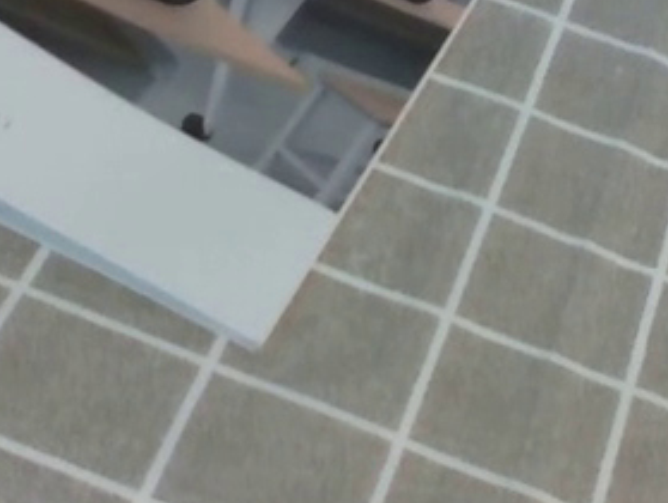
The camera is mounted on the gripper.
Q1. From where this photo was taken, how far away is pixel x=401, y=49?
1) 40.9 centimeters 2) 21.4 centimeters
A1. 1) 40.9 centimeters

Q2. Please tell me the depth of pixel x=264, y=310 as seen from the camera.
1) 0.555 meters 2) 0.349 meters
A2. 2) 0.349 meters

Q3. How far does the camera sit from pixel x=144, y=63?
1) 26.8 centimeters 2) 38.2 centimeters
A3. 2) 38.2 centimeters

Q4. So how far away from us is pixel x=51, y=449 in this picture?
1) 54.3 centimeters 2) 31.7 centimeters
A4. 2) 31.7 centimeters

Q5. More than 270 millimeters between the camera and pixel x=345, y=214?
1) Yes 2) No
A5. 1) Yes

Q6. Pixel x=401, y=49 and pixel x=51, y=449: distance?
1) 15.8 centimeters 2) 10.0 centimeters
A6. 1) 15.8 centimeters

